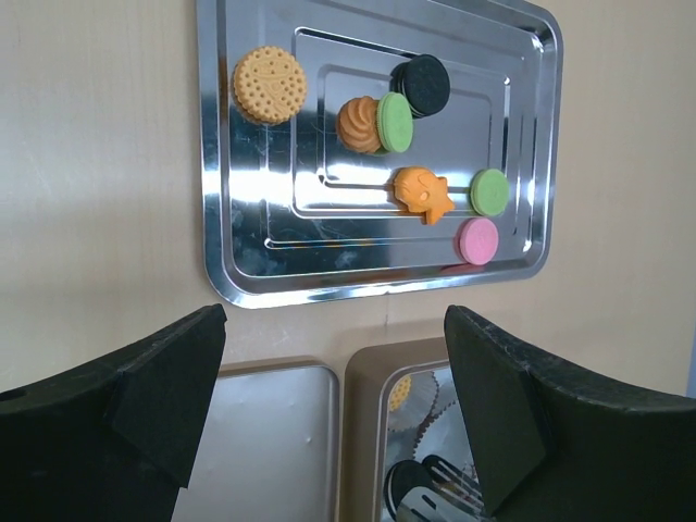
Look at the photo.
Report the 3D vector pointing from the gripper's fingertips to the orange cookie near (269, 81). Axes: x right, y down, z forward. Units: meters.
-0.048, -0.138, 0.127
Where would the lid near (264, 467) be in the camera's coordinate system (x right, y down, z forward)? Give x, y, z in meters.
-0.066, 0.152, 0.322
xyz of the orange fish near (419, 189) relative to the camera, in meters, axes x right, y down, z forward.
0.055, -0.062, 0.342
